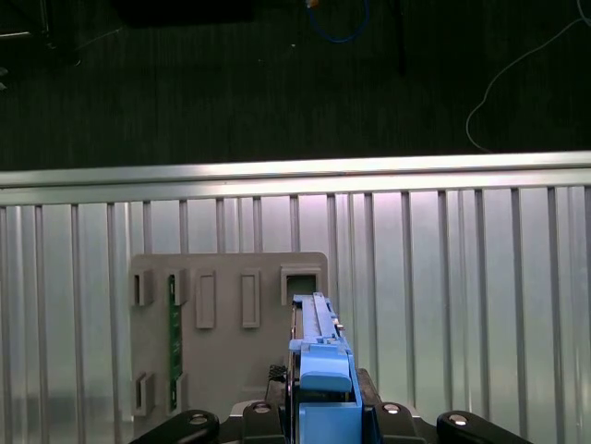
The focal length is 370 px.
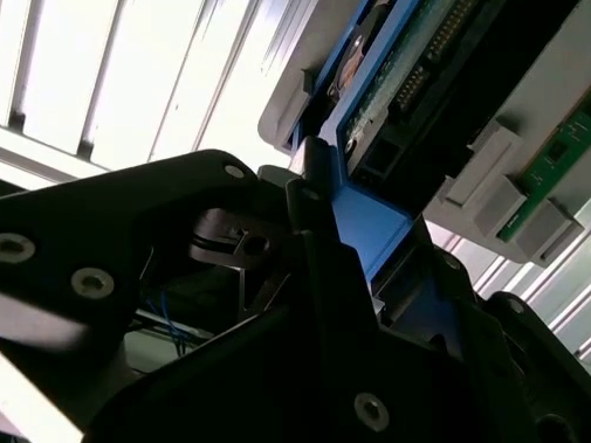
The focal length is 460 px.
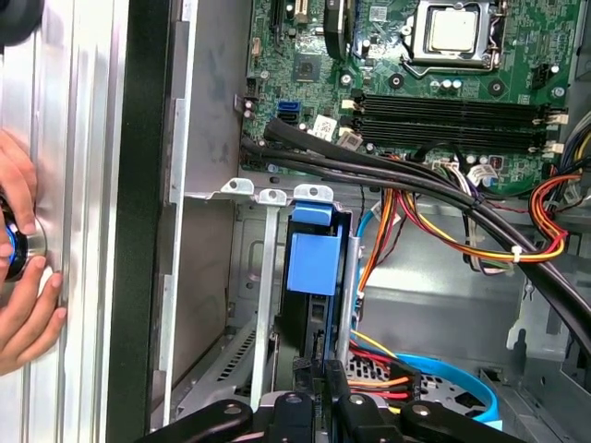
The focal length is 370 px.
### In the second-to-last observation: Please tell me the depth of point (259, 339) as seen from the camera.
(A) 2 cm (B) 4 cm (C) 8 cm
C

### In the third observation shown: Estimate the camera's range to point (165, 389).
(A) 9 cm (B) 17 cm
B

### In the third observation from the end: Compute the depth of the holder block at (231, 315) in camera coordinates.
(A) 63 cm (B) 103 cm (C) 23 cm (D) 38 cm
D

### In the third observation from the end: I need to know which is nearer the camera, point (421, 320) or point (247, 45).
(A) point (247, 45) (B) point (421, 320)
B

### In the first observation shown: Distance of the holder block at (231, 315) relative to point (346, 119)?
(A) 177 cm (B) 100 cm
B

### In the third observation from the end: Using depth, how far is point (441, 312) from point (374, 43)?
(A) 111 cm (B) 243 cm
A

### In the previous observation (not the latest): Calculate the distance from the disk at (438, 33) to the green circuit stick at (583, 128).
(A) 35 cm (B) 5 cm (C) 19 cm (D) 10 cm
C

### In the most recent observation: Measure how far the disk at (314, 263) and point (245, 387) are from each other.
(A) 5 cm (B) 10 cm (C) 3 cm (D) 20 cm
B

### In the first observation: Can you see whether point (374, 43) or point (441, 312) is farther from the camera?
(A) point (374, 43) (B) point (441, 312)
A

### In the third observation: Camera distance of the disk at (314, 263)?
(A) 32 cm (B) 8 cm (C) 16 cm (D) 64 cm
C

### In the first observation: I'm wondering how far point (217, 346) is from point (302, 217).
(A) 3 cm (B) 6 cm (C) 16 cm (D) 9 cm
C

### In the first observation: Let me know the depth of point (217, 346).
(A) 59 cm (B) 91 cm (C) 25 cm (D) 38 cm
D

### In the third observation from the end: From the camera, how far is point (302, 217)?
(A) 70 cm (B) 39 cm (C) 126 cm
B

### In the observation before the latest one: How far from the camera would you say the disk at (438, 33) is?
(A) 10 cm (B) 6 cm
A

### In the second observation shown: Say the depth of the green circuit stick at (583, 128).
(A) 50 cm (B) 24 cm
B

